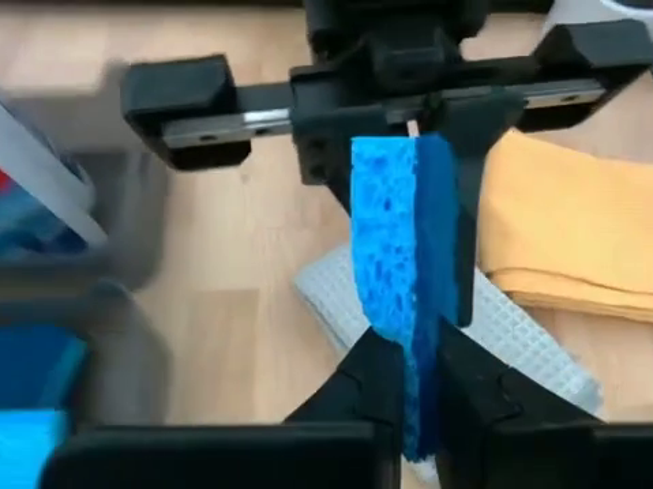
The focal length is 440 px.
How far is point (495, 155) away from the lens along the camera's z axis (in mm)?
316

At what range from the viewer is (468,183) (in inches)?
5.74

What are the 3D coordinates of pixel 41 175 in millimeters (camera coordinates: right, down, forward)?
(-151, -37, 247)

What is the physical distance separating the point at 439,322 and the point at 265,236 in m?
0.24

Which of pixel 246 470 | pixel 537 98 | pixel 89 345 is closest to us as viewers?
pixel 246 470

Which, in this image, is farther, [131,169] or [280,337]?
[131,169]

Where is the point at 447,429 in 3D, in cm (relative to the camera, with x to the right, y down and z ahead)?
(2.1, 3.3, 7.6)

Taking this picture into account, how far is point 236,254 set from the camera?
1.062 ft

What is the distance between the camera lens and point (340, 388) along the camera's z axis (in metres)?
0.07

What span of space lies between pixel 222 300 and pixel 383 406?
260mm

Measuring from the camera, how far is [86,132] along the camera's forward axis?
366mm

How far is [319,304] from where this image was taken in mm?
293

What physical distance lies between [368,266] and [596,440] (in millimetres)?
57

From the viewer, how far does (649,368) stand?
282mm

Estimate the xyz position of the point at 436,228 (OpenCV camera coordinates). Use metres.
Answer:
(0.023, -0.003, 0.090)

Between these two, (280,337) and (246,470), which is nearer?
(246,470)

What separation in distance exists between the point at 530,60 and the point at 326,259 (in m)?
0.18

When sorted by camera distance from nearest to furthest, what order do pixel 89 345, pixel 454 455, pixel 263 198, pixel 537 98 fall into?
1. pixel 454 455
2. pixel 537 98
3. pixel 89 345
4. pixel 263 198

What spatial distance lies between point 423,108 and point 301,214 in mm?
192

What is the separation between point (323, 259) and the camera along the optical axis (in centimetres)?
30.7

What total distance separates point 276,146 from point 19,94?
218mm

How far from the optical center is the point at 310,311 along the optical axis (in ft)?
1.00

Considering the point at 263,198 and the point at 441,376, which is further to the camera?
the point at 263,198
